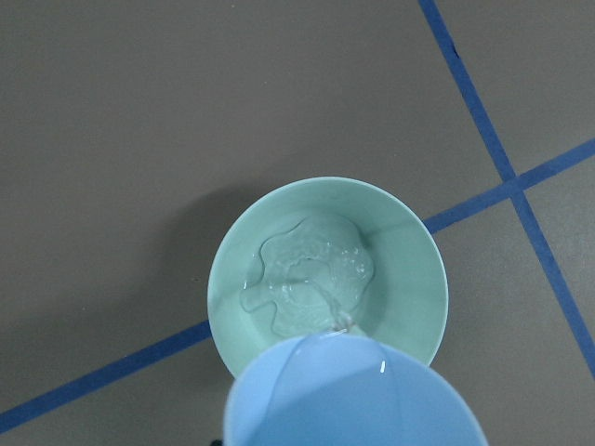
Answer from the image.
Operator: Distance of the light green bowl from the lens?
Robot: Approx. 0.243 m
